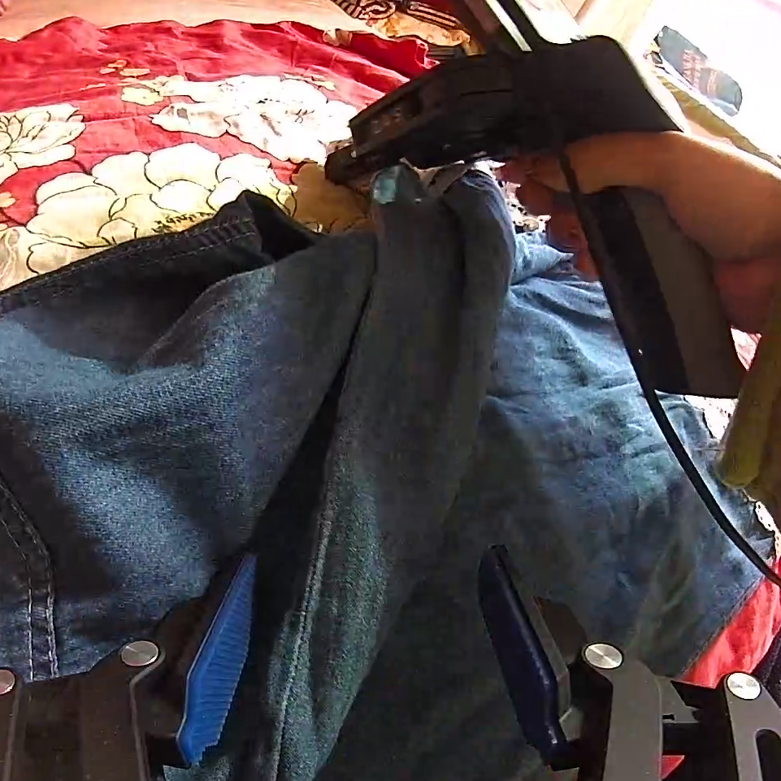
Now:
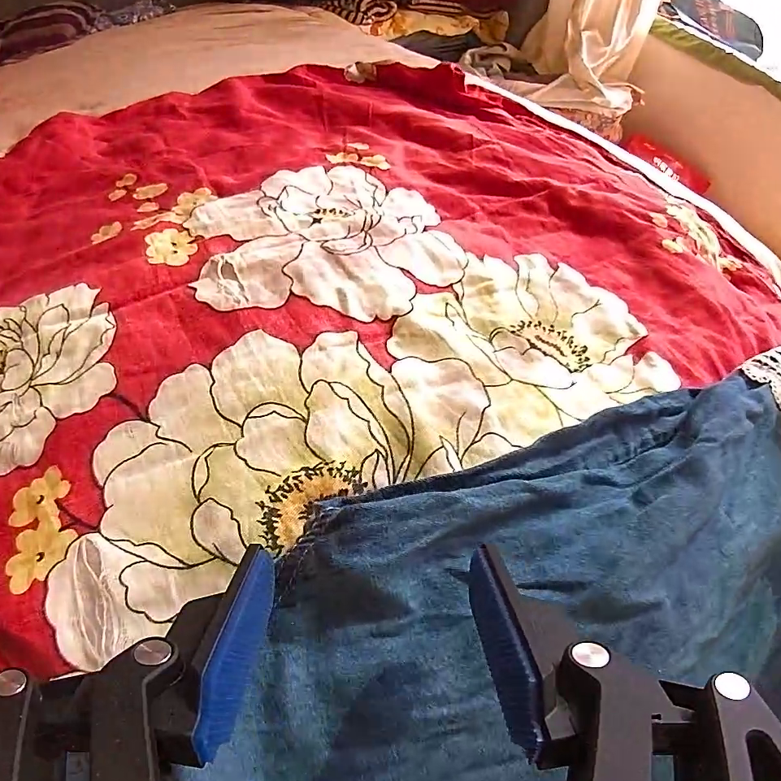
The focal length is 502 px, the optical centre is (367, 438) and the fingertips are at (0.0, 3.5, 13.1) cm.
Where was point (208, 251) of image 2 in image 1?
[170, 101]
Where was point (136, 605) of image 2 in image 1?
[34, 266]
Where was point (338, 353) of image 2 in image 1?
[250, 166]
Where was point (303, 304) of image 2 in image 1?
[233, 139]
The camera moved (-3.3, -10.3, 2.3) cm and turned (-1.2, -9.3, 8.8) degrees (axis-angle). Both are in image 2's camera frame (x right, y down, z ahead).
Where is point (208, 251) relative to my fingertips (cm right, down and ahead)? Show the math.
In image 1: (170, 101)
Lens distortion: too large to triangulate
Depth by eye: about 24.3 cm
Right of the camera: about -8.4 cm
Down from the camera: about -9.9 cm
From the fingertips = (right, down, depth) - fingertips = (-8.4, -9.9, 24.3) - (0.0, 3.5, 13.1) = (-8.4, -13.4, 11.2) cm
Between the fingers? no
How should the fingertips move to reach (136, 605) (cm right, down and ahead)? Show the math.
In image 1: (34, 266)
Lens distortion: too large to triangulate
Depth by eye: about 14.3 cm
Right of the camera: about -7.5 cm
Down from the camera: about 5.4 cm
From the fingertips = (right, down, depth) - fingertips = (-7.5, 5.4, 14.3) - (0.0, 3.5, 13.1) = (-7.5, 1.9, 1.2) cm
Between the fingers? no
